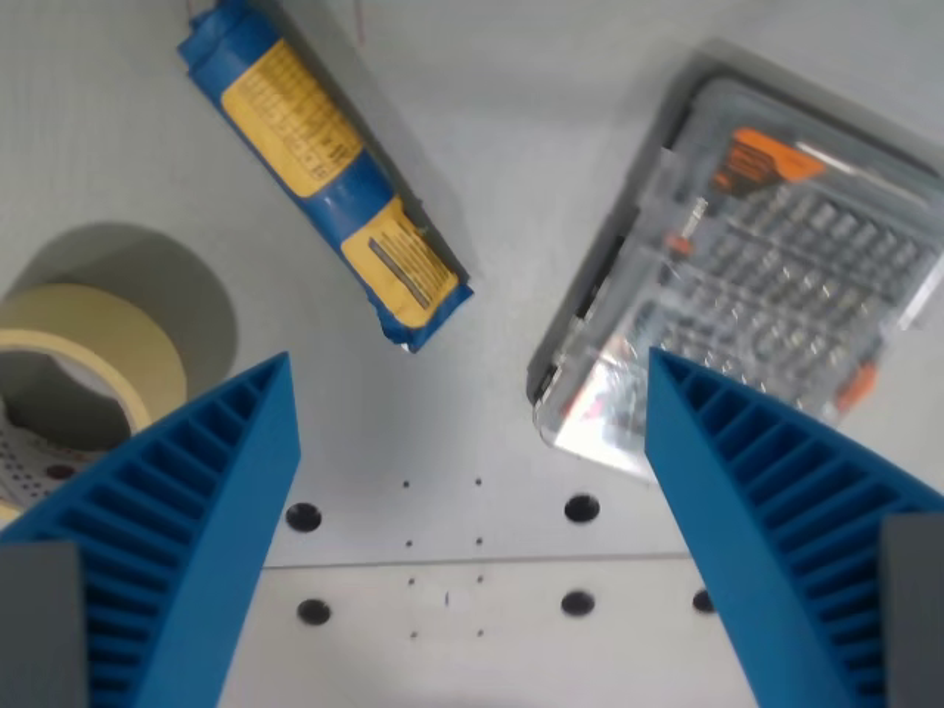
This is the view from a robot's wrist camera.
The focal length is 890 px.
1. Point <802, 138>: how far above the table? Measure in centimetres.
2
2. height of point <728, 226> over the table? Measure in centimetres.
2
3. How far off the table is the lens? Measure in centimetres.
37
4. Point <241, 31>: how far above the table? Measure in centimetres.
3
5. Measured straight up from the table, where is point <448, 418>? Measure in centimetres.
0
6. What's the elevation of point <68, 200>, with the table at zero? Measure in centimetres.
0
